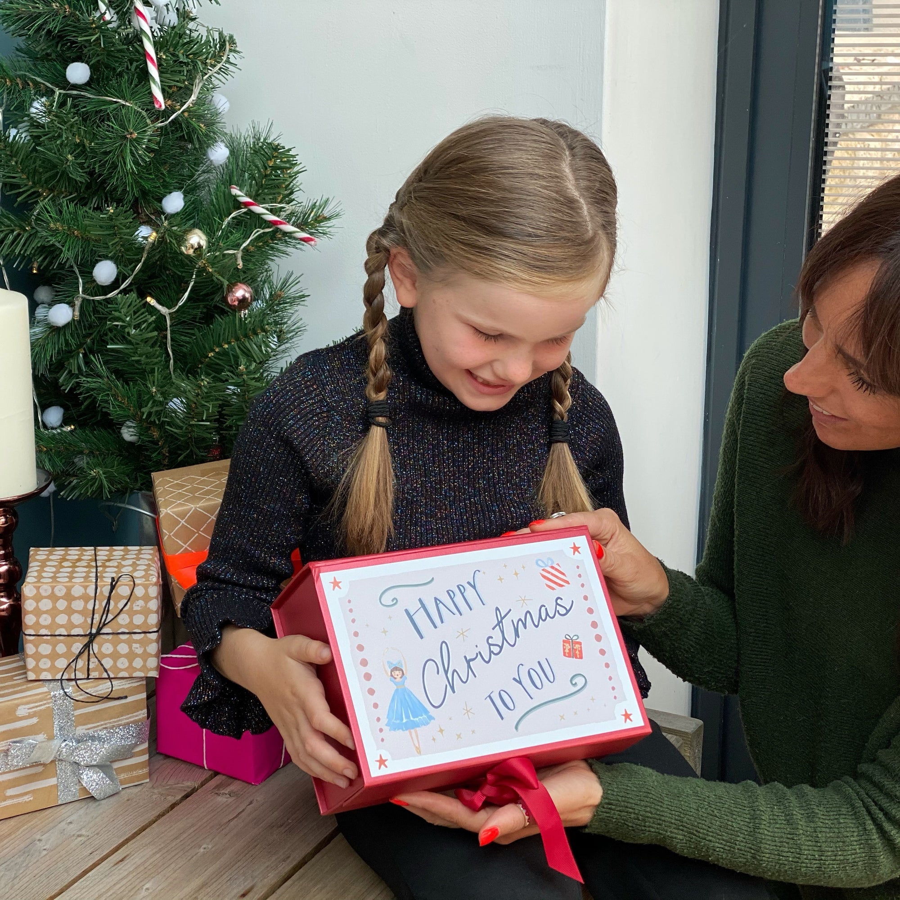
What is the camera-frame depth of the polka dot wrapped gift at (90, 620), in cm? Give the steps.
Opposite edges: (22, 612), (160, 612)
True size across the view ≈ 15.7 cm
Size in pixels = 160 − 22 = 138 px
Focal length ≈ 960 px
Depth = focal length × true size ÷ size in pixels = 960 × 15.7 ÷ 138 = 109.2 cm
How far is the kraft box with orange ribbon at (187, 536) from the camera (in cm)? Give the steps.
Opposite edges: (160, 471), (177, 613)
True size across the view ≈ 18.1 cm
Size in pixels = √((177 − 160)² + (613 − 471)²) = 143 px
Depth = focal length × true size ÷ size in pixels = 960 × 18.1 ÷ 143 = 121.5 cm
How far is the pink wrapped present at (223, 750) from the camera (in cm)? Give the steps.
Opposite edges: (160, 657), (275, 771)
True size across the view ≈ 19.3 cm
Size in pixels = √((275 − 160)² + (771 − 657)²) = 162 px
Depth = focal length × true size ÷ size in pixels = 960 × 19.3 ÷ 162 = 114.4 cm
